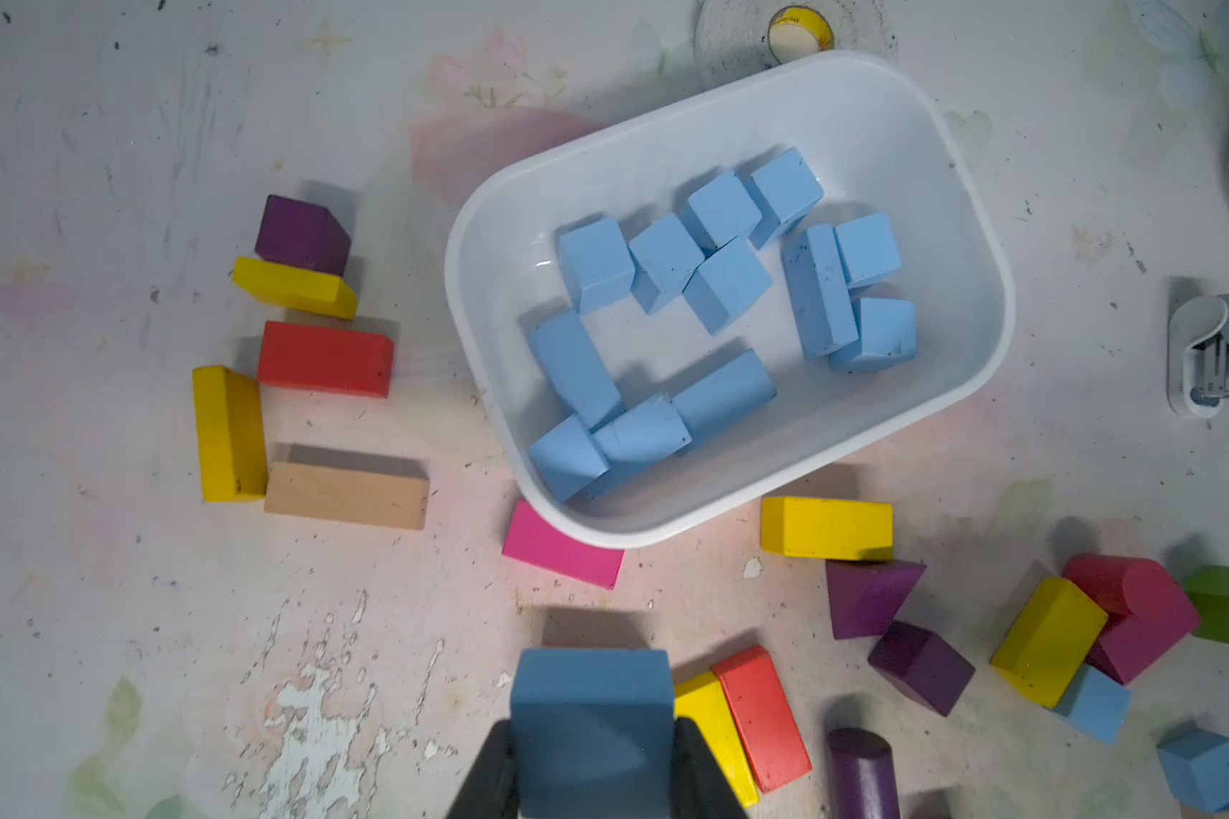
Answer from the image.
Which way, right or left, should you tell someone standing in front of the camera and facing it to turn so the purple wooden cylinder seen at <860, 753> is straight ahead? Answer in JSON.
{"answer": "left"}
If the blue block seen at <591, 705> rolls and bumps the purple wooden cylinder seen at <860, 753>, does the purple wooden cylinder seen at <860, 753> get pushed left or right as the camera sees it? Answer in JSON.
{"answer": "right"}
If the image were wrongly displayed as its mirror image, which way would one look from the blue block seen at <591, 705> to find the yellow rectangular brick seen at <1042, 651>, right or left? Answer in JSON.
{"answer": "left"}
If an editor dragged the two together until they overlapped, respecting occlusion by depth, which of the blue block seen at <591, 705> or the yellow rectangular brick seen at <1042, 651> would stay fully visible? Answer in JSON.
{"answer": "the blue block"}
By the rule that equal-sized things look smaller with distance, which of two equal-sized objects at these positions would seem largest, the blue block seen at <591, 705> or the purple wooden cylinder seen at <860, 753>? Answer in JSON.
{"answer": "the blue block"}
